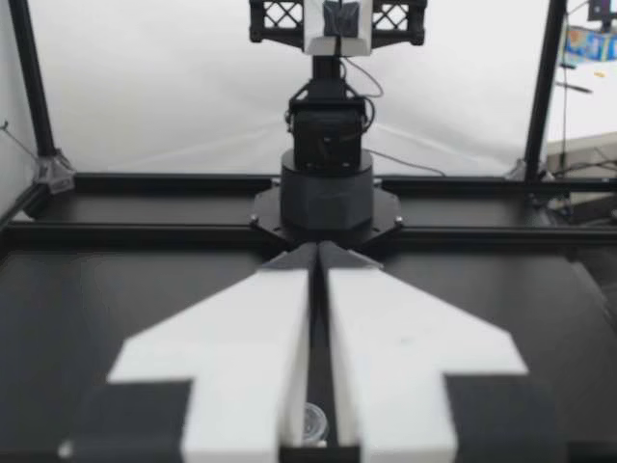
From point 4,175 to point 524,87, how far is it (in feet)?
2.437

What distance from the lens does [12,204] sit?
830mm

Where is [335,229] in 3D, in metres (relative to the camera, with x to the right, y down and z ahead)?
(0.010, 0.001, 0.759)

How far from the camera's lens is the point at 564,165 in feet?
3.227

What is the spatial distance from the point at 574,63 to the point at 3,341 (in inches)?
57.52

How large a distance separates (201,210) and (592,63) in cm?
118.6

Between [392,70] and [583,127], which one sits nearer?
[392,70]

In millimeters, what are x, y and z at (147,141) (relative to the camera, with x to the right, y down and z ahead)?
(-295, -143, 1013)

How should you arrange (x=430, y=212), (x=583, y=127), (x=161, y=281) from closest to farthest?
(x=161, y=281) < (x=430, y=212) < (x=583, y=127)

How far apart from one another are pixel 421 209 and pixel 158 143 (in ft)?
1.490

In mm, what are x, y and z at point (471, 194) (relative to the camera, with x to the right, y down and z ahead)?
(214, -50, 913)

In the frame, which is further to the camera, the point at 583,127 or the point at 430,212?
the point at 583,127

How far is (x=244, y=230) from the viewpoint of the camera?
77.5 cm

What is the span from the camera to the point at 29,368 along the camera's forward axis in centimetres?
57.0

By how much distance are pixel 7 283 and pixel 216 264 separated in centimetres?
23.5

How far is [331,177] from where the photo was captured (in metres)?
0.736

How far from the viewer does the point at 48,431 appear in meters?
0.503

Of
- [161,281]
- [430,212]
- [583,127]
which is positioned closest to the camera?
[161,281]

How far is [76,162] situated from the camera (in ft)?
3.259

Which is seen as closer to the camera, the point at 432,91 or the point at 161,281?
the point at 161,281

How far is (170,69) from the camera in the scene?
3.169ft

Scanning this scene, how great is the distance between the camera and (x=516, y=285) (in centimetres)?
69.5

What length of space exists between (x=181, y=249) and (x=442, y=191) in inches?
15.50
